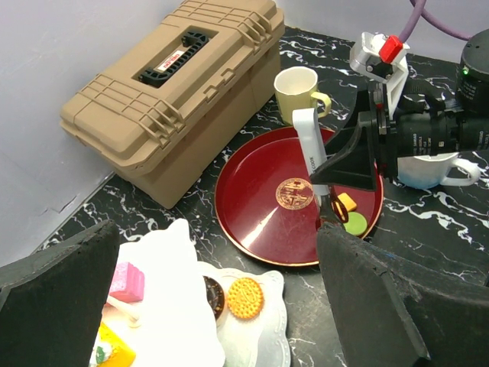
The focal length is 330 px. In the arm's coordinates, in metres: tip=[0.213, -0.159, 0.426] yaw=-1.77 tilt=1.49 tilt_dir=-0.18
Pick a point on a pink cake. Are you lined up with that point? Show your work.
Pink cake: at (127, 284)
Going straight down, the gripper lands at: (283, 356)
Gap right in the image ≈ -0.116 m
Gap up in the image ≈ 0.027 m
Image right, in the arm's axes = (cos(yaw), sin(yaw)) = (cos(-1.77), sin(-1.77)) = (-0.198, -0.980)
Image up, in the arm's axes = (-sin(yaw), cos(yaw)) = (0.980, -0.198)
Move = gap right × image right + gap up × image up = -0.116 × (-0.198, -0.980) + 0.027 × (0.980, -0.198) = (0.049, 0.108) m
New position = tip + move = (0.213, -0.159) + (0.049, 0.108) = (0.262, -0.051) m
Length of the move = √(0.049² + 0.108²) = 0.119 m
Lined up (within 0.02 m)? 0.119 ≥ 0.02, so no
